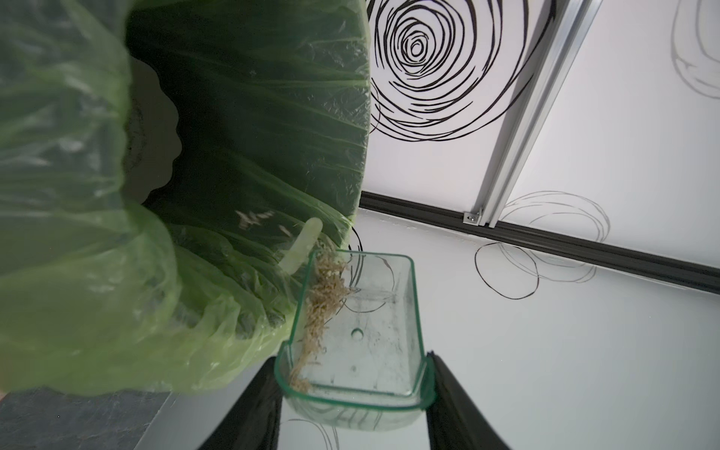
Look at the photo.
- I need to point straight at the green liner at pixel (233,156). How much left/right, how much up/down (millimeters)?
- 124 mm to the left; 31 mm up
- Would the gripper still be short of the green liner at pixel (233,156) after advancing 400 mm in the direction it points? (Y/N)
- N
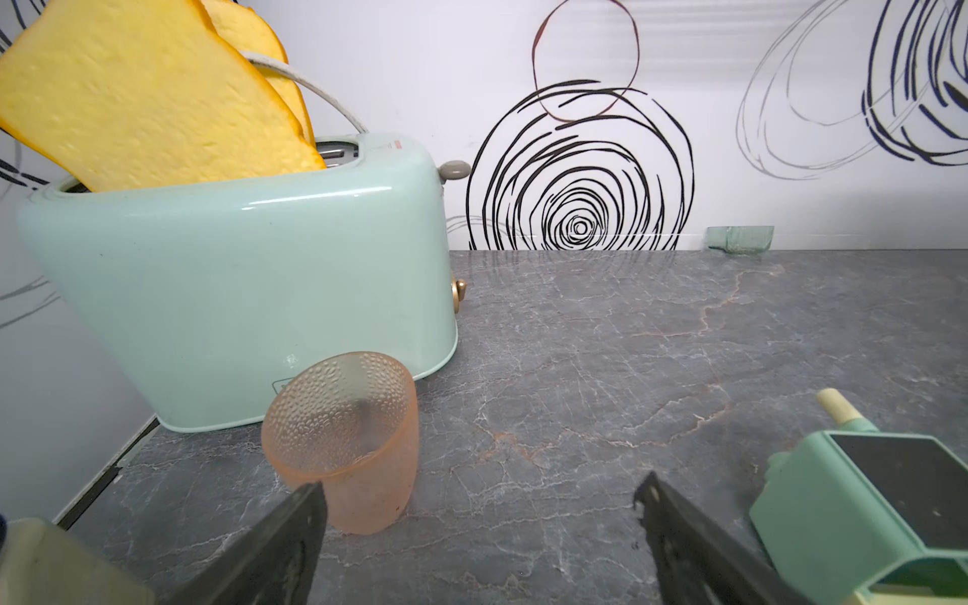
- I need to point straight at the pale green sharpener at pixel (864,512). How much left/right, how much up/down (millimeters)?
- 152 mm to the right; 41 mm down
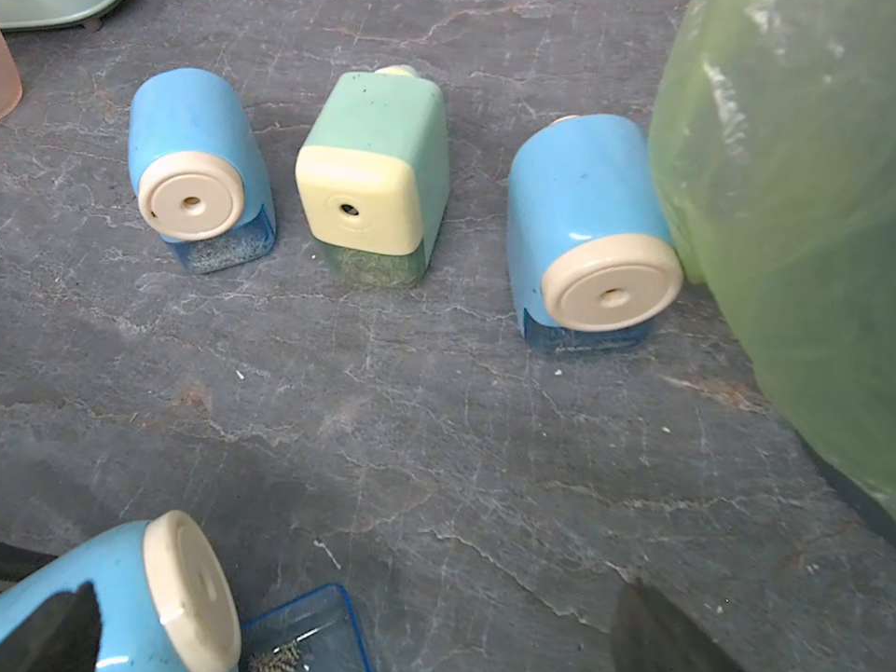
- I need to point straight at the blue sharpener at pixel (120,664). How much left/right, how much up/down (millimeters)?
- 66 mm to the left; 81 mm down
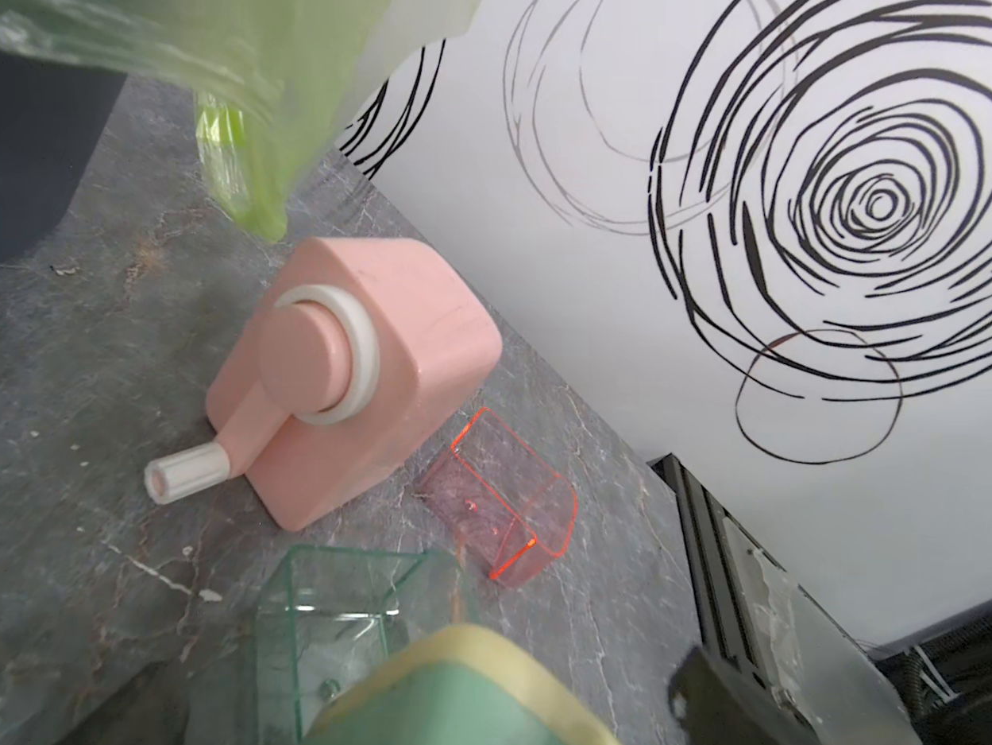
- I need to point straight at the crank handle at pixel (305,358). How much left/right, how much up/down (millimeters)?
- 32 mm to the left; 32 mm up
